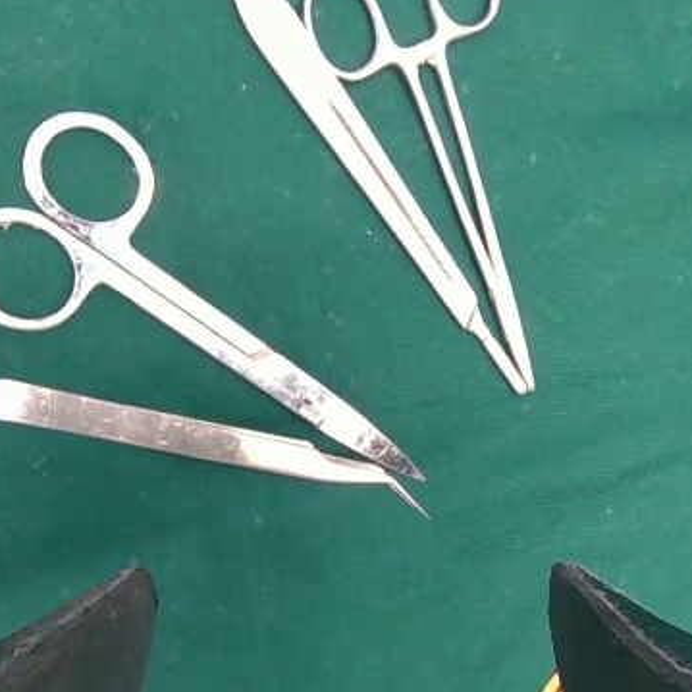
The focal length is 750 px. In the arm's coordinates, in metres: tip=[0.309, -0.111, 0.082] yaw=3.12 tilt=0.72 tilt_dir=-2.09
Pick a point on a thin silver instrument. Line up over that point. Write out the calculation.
Thin silver instrument: pixel (101, 251)
Spot straight below the gripper: (266, 487)
Gap right in the picture ≈ -0.039 m
Gap up in the picture ≈ 0.063 m
Picture right, in the arm's axes = (cos(yaw), sin(yaw)) = (cos(3.12), sin(3.12)) = (-1.000, 0.022)
Picture up, in the arm's axes = (-sin(yaw), cos(yaw)) = (-0.022, -1.000)
Move = gap right × picture right + gap up × picture up = -0.039 × (-1.000, 0.022) + 0.063 × (-0.022, -1.000) = (0.038, -0.064) m
New position = tip + move = (0.309, -0.111) + (0.038, -0.064) = (0.347, -0.175) m
Length of the move = √(0.038² + (-0.064)²) = 0.074 m
Lined up to begin with (within 0.02 m)? 0.074 ≥ 0.02, so no
